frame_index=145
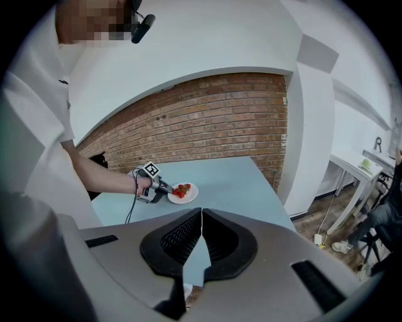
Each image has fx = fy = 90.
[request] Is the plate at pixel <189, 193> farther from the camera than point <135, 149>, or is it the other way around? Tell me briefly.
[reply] My answer is point <135, 149>.
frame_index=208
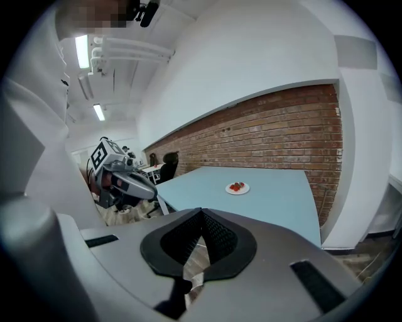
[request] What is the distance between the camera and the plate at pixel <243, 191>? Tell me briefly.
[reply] 54.2 cm, roughly.
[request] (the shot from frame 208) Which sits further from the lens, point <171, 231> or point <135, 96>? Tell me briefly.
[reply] Point <135, 96> is further away.
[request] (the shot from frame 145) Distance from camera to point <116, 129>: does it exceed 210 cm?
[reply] No
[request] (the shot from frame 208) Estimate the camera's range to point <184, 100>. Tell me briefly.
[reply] Around 118.2 cm.
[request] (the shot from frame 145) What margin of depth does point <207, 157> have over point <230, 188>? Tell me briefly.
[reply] Just about 39.9 cm.
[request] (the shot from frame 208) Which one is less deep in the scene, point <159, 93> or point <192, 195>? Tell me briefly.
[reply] Point <192, 195> is the nearer one.
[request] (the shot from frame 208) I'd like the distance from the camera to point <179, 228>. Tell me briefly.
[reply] Looks like 7.0 cm.
